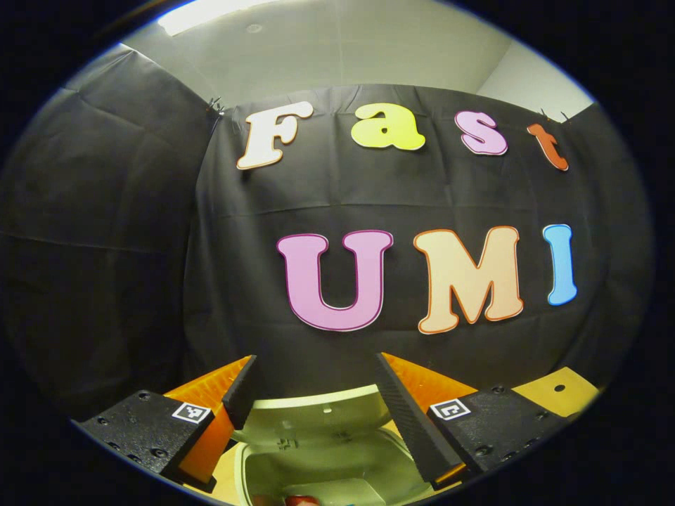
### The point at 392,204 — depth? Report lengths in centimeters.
Approximately 56.7 centimeters.

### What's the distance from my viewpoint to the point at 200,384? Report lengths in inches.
Around 3.3 inches.

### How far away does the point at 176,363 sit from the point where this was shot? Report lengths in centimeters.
Roughly 47.5 centimeters.

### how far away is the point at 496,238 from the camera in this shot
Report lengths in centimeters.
Approximately 50.4 centimeters.

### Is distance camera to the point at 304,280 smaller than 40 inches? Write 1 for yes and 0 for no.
1

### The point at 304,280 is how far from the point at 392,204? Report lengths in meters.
~0.322 meters

